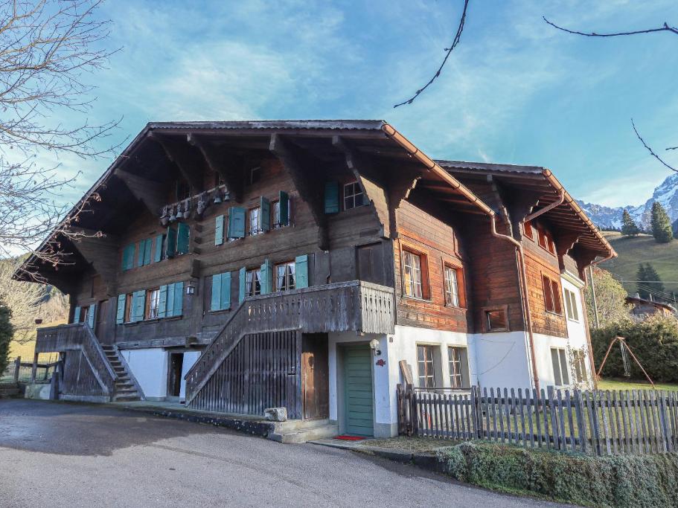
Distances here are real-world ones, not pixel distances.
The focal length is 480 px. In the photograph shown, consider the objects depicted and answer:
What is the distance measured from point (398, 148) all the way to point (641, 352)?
882 inches

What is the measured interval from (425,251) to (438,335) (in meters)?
2.46

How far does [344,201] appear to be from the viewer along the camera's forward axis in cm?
1386

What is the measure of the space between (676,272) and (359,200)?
280 ft

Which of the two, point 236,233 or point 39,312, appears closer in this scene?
point 236,233

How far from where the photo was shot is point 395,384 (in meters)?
11.5

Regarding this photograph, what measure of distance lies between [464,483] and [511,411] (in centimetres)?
199

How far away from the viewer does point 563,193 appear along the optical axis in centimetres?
1475

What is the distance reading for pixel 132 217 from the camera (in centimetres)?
2135

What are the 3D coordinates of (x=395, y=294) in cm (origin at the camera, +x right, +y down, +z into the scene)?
(145, 104, 1228)

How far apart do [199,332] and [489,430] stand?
10496 mm

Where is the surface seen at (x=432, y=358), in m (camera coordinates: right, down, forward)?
(2.66, 3.00, 13.78)

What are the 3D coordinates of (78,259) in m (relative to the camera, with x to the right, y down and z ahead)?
(-12.68, 0.25, 23.16)

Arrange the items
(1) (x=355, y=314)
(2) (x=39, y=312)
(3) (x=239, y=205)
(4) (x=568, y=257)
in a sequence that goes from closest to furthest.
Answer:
(1) (x=355, y=314) < (3) (x=239, y=205) < (4) (x=568, y=257) < (2) (x=39, y=312)

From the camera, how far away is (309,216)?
14.3m

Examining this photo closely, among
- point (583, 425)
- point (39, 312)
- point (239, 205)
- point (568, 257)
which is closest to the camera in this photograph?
point (583, 425)

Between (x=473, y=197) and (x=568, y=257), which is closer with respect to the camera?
(x=473, y=197)

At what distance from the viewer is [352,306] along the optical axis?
10.9 m

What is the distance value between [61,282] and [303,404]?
17.9 metres

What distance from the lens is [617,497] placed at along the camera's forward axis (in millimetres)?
8268

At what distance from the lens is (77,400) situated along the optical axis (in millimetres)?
17827

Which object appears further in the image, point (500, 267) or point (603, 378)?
point (603, 378)

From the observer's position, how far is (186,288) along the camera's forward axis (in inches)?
695
